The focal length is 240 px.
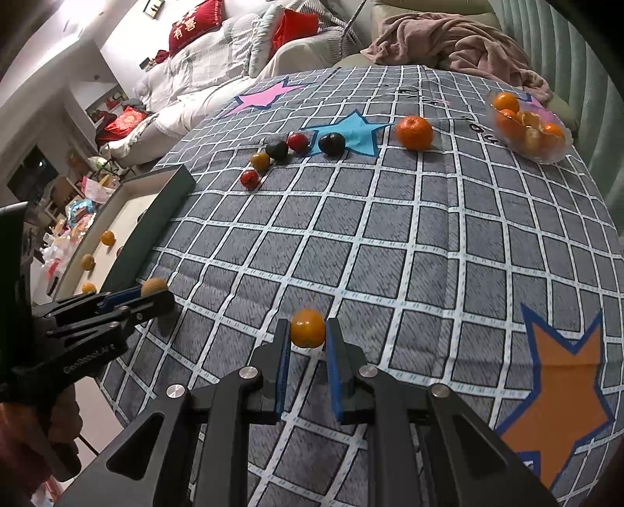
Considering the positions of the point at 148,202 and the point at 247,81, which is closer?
the point at 148,202

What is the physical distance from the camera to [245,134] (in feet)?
1.089

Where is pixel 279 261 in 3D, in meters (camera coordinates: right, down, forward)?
(-0.020, -0.003, 0.179)

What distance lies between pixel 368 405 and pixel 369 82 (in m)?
0.497

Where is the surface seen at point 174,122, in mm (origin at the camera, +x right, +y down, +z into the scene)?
(-892, -972, 1220)

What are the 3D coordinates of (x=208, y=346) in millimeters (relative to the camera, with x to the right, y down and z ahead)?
(-72, 59, 158)

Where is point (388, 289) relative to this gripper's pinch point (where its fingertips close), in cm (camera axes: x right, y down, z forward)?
(5.0, -2.2, 1.5)

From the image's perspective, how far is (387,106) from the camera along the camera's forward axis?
268 mm

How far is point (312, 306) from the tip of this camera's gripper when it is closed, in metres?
0.026

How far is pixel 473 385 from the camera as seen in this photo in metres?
0.097

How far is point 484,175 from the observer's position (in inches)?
6.61

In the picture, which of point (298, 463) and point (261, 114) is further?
point (261, 114)

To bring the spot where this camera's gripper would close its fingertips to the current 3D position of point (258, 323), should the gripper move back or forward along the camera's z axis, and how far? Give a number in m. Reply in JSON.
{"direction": "forward", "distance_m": 0.028}

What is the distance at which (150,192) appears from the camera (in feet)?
1.057

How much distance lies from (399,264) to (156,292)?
0.181 m

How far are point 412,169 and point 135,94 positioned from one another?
3.399 metres

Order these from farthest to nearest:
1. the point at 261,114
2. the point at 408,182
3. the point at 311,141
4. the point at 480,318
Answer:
the point at 261,114
the point at 311,141
the point at 408,182
the point at 480,318

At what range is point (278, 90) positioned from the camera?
443mm

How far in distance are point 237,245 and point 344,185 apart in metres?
0.108

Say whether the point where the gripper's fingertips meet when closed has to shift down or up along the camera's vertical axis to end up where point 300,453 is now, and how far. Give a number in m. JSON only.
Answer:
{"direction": "down", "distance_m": 0.070}

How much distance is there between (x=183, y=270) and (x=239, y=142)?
8.84 inches

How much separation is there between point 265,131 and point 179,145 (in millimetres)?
240

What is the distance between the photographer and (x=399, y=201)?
17.9cm

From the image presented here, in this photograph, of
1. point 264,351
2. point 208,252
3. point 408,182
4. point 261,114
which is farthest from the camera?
point 261,114

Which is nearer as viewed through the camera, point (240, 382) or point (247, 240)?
point (240, 382)

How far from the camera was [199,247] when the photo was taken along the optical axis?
215mm

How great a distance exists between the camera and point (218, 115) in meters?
0.448
